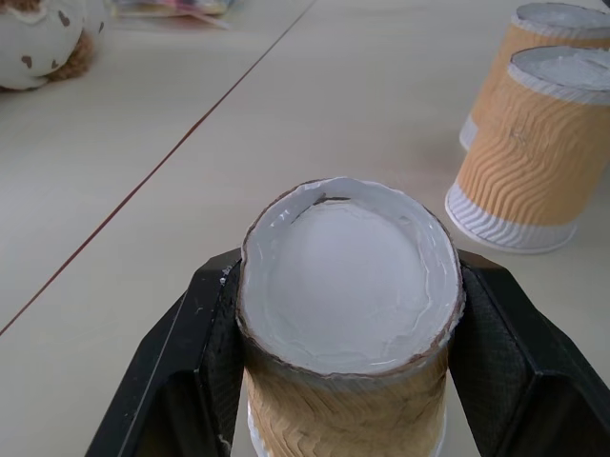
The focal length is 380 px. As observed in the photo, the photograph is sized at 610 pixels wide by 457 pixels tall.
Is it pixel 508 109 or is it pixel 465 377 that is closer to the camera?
pixel 465 377

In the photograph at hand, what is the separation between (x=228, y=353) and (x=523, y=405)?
5.1 cm

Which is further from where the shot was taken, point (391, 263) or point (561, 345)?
point (391, 263)

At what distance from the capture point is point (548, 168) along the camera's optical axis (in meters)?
0.174

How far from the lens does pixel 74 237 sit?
21.4cm

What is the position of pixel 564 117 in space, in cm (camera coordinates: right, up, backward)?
(11.1, 4.9, -16.0)

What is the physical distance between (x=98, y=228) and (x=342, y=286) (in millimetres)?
190

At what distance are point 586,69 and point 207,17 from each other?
41.8 centimetres

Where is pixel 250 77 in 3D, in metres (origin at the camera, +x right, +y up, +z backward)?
(-0.052, 0.143, -0.351)

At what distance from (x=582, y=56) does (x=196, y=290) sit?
0.660ft

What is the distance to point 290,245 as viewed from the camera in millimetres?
85

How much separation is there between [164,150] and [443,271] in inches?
9.54

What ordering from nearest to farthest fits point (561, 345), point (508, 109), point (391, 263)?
point (561, 345)
point (391, 263)
point (508, 109)

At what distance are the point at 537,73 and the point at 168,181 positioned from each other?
0.212 meters

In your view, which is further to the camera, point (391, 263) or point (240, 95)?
point (240, 95)

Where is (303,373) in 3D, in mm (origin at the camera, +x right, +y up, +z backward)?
(0, -25, -67)

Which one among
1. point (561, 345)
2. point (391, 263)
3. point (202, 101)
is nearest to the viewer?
point (561, 345)

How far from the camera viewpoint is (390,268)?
0.269ft

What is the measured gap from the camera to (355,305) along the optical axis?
7.8 cm

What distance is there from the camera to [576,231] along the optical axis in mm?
208

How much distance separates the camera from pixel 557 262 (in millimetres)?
194

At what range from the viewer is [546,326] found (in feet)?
0.206

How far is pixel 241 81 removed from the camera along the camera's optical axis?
34.5cm
